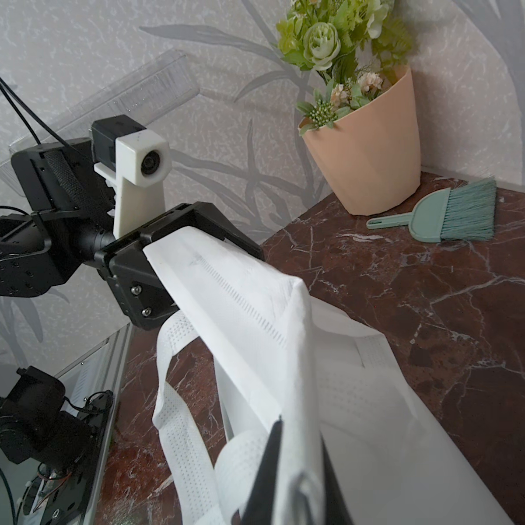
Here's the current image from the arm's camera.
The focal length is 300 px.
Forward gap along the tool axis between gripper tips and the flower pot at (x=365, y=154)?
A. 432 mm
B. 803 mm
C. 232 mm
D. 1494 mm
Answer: A
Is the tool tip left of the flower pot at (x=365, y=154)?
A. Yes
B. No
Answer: A
